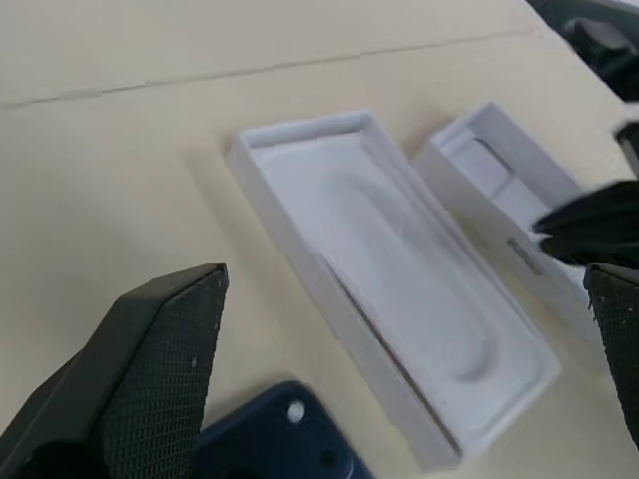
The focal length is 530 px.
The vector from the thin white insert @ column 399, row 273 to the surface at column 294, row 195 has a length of 0.07 m.
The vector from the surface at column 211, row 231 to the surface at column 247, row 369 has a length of 0.06 m.
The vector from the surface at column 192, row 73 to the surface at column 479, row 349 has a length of 0.21 m.
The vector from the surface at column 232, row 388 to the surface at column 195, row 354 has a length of 0.12 m.
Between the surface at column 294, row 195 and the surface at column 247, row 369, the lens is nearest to the surface at column 247, row 369.
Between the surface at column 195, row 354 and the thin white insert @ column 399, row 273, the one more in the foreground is the surface at column 195, row 354.
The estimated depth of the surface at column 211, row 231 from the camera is 0.23 m.
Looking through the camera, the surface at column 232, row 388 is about 0.20 m away.
